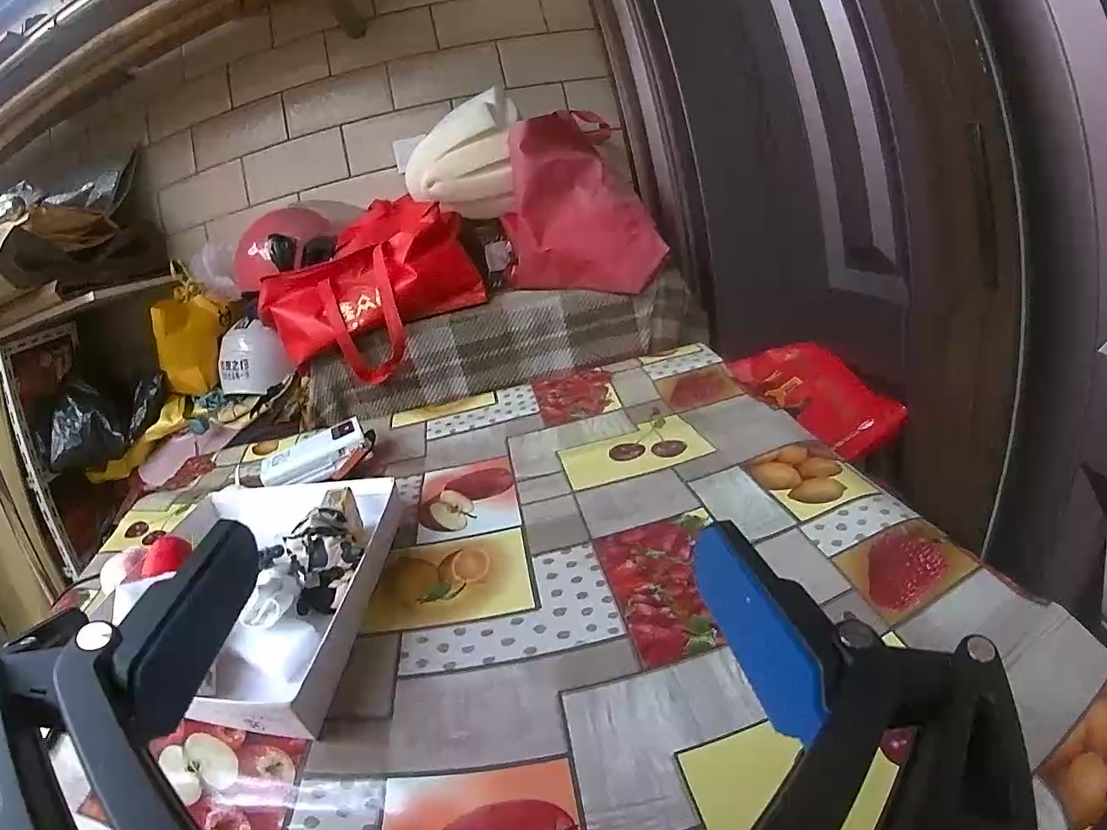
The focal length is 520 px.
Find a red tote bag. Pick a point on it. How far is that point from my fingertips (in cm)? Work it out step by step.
Where the fingertips would meet: at (481, 516), depth ≈ 12.9 cm
Red tote bag: at (398, 264), depth ≈ 87.8 cm
Forward = object depth − fingertip depth = 87.8 − 12.9 = 74.9 cm
Right of the fingertips ≈ -13.6 cm
Down from the fingertips ≈ -22.2 cm
Distance = √(forward² + right² + down²) = √(74.9² + (-13.6)² + (-22.2)²) = 79.3 cm
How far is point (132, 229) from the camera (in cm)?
106.7
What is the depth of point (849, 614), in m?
0.245
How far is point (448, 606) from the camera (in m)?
0.377
